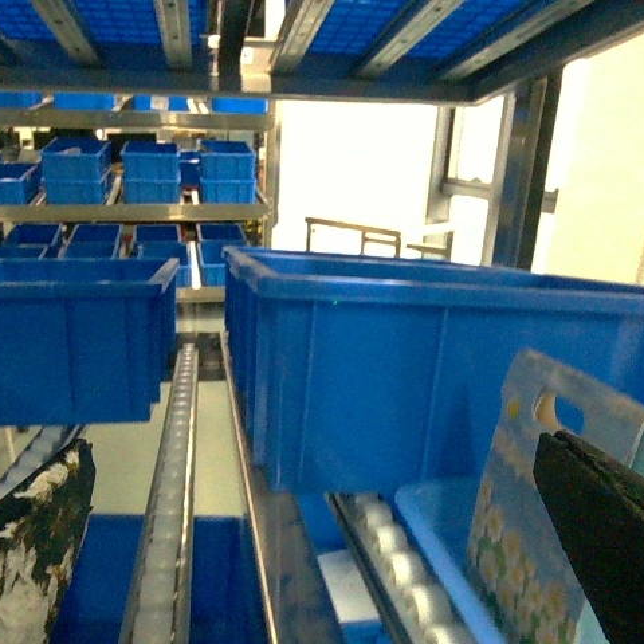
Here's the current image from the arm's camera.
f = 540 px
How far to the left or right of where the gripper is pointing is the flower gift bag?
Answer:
right by 125 mm
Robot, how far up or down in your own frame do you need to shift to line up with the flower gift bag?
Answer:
down by 191 mm
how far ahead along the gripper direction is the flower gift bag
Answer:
~109 mm
